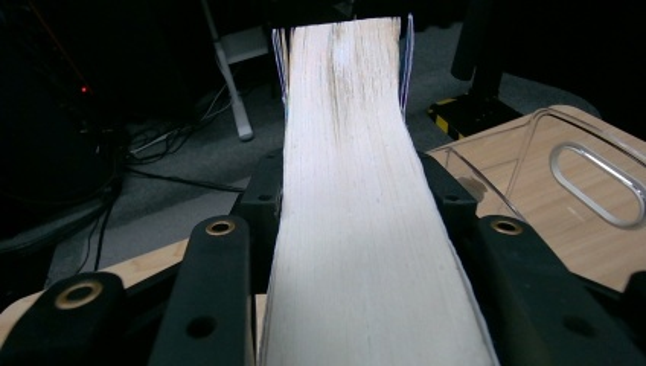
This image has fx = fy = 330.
Question: Could you estimate how far the spot at pixel 143,121 is from the camera? Reply in plain English.
Answer: From the lens, the spot at pixel 143,121 is about 190.8 centimeters away.

Question: What depth does the camera see the spot at pixel 598,313 at? Reply in plain English.
Answer: The depth of the spot at pixel 598,313 is 5.1 centimeters.

Question: What is the distance between the camera and the spot at pixel 153,292? Reply in plain English.
Answer: The distance from the camera to the spot at pixel 153,292 is 6.7 centimeters.

